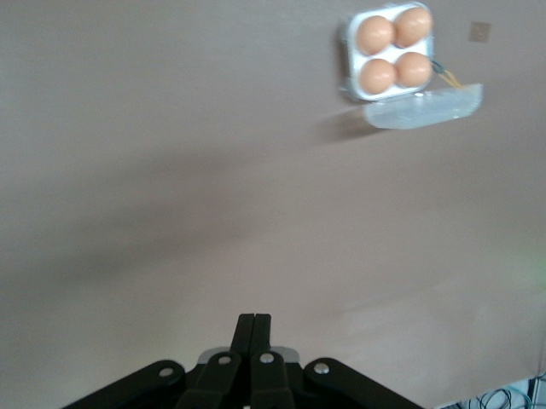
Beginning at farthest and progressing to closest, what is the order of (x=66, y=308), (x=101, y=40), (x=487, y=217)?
(x=487, y=217) > (x=66, y=308) > (x=101, y=40)

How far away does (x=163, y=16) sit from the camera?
1.207ft

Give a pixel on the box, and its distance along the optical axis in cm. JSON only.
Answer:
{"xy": [389, 54], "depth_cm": 39.1}

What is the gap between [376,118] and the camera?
1.350 ft

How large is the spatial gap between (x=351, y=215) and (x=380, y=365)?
33.2 centimetres

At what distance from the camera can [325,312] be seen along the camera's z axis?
0.562 m

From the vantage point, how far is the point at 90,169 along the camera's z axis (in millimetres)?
410

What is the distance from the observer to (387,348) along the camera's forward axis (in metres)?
0.621

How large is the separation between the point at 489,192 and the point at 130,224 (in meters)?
0.556

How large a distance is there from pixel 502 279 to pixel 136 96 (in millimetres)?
688

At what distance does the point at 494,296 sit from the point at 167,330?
59.8cm

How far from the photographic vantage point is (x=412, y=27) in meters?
0.371

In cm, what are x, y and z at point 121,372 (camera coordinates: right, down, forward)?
(-24.8, 26.5, 52.7)

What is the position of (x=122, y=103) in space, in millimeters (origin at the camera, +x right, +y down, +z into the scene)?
(-183, -125, 391)

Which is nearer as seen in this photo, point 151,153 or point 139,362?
point 151,153

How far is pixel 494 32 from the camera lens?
445 millimetres

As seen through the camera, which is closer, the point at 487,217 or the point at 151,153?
the point at 151,153

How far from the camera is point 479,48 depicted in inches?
17.65
